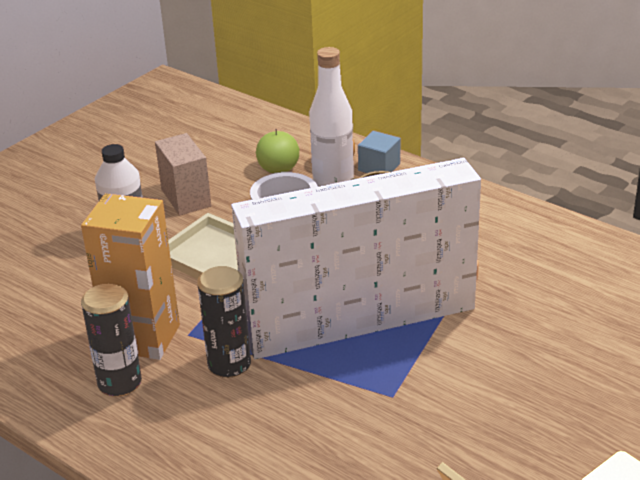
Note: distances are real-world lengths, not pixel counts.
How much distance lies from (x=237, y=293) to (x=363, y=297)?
0.563 feet

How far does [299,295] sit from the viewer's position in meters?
1.390

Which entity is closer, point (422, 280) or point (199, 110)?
point (422, 280)

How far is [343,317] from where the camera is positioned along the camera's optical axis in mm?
1430

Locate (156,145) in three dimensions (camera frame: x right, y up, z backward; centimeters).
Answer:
(-23.8, 13.7, -169.6)

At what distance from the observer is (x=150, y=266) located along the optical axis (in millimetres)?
1363

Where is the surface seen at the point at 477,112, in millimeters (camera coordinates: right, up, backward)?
(514, 416, -3811)

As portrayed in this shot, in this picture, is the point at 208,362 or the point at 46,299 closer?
the point at 208,362

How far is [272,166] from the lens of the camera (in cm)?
174.2

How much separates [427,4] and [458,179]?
2.532 metres

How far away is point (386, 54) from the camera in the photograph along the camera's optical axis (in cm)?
292.1

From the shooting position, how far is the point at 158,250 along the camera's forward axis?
1381 millimetres

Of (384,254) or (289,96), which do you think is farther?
(289,96)

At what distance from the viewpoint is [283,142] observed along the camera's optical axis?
1737 millimetres

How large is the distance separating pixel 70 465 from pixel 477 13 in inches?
110.71

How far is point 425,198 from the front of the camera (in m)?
1.366

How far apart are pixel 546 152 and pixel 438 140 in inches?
13.28
